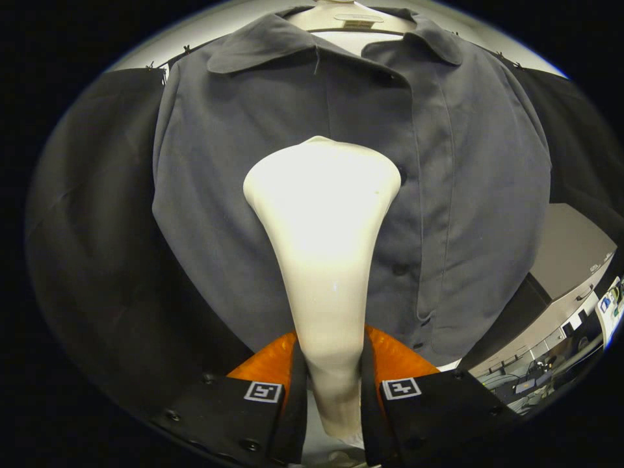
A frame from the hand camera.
Operator: the depth at pixel 275,380?
Robot: 7.4 centimetres
Operator: So how far is the white garment steamer seen at 321,234 from the grey shirt seen at 223,195?
Robot: 11.0 centimetres
Operator: Need the farther of the white garment steamer seen at 321,234 and pixel 469,236 from the camera.
Robot: pixel 469,236
Operator: How far apart are pixel 398,194 and pixel 351,137 in real space, point to point?
Robot: 6.6 centimetres
Operator: From where this photo was taken, how far away is the grey shirt seen at 223,195?
Robot: 17.1 centimetres
Operator: In this picture, how far from the camera is pixel 398,194?
Robot: 15.9 centimetres
